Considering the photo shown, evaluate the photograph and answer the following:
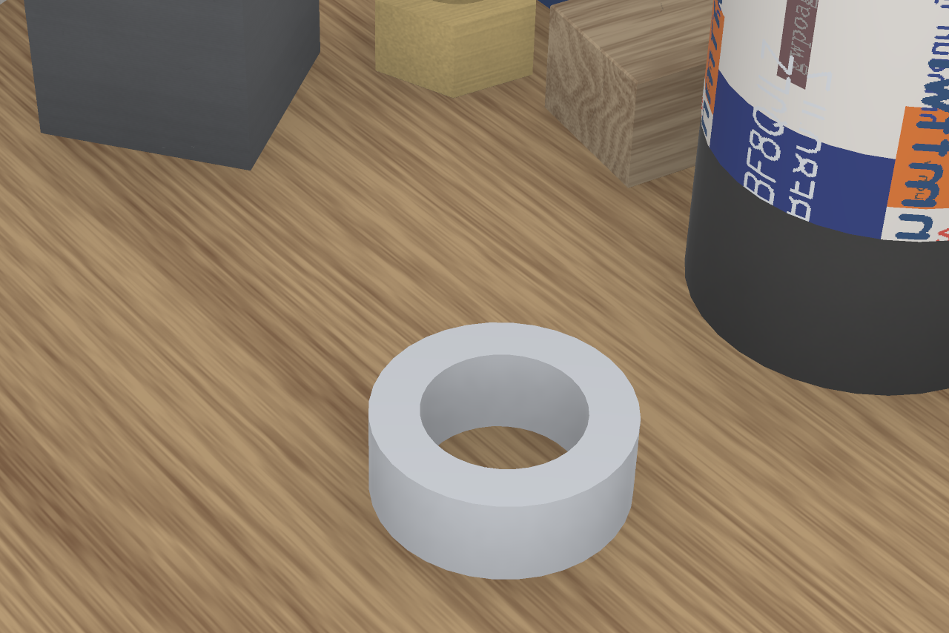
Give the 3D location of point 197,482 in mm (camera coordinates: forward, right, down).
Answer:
(416, -54, 32)

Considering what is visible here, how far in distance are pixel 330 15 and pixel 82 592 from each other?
201mm

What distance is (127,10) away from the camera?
473 mm

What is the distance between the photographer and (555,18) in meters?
0.50

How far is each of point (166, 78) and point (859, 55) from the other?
167 mm

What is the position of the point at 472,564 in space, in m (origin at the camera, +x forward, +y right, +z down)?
(0.396, 0.000, 0.046)

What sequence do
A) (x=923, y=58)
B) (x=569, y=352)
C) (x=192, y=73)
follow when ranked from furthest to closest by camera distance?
(x=192, y=73)
(x=569, y=352)
(x=923, y=58)

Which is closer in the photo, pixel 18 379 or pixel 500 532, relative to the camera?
pixel 500 532

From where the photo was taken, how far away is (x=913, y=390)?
440mm

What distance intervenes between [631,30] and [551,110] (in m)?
0.03

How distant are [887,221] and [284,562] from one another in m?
0.13

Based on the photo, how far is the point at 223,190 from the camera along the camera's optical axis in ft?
1.60

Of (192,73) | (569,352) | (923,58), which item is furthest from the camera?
(192,73)

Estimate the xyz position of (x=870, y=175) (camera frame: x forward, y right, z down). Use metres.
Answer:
(0.406, 0.075, -0.027)

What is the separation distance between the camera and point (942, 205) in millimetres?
409

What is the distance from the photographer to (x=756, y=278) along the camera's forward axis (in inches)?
17.12

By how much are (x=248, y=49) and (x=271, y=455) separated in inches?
3.99

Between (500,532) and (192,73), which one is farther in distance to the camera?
(192,73)

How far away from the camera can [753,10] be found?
0.40 metres

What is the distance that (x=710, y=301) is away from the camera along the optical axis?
452 mm

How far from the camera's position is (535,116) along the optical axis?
1.684 feet

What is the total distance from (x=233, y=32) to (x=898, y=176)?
152mm
